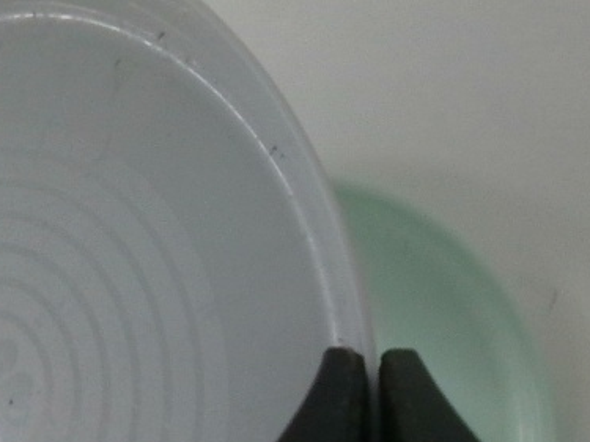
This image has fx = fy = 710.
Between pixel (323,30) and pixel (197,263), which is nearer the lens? pixel (197,263)
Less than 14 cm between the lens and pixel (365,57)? No.
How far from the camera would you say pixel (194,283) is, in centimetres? 14.0
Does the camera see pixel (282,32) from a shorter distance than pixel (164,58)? No.
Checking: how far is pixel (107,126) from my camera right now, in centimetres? 14.8
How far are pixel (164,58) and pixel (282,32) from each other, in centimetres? 14.1
